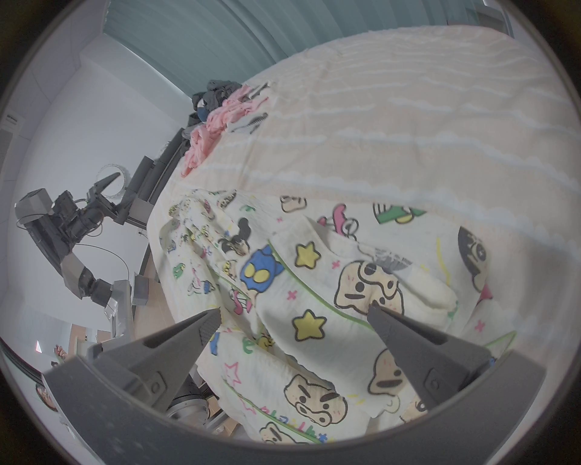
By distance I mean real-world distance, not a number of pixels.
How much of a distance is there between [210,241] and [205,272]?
0.052m

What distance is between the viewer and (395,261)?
0.296 feet

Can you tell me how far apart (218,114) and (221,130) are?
69 mm

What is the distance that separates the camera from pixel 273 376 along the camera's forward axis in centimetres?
9.9

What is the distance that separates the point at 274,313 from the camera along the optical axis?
0.342 ft

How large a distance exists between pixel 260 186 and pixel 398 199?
185 mm

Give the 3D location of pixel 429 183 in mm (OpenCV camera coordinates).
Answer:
(124, -43, 107)

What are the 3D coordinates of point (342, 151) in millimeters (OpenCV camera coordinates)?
(64, -99, 174)

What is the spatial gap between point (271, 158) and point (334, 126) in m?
0.113

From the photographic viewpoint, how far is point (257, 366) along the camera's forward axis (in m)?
0.106

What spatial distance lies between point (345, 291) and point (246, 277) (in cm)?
8.1

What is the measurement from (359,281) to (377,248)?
0.124ft

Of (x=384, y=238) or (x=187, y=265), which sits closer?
(x=384, y=238)

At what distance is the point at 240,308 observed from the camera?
16.8 cm

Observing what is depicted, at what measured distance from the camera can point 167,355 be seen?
4.0cm

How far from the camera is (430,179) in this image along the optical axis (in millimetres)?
107

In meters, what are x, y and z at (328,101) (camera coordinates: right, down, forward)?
(0.071, -0.242, 0.233)

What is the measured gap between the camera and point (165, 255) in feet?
1.253

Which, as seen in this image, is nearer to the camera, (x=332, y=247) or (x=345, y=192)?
(x=332, y=247)

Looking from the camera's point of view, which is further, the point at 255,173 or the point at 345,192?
the point at 255,173

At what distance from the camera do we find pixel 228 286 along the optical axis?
0.186m

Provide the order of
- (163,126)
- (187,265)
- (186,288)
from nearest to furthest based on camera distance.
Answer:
(186,288) < (187,265) < (163,126)

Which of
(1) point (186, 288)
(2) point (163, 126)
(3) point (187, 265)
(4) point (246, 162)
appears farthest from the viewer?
(2) point (163, 126)
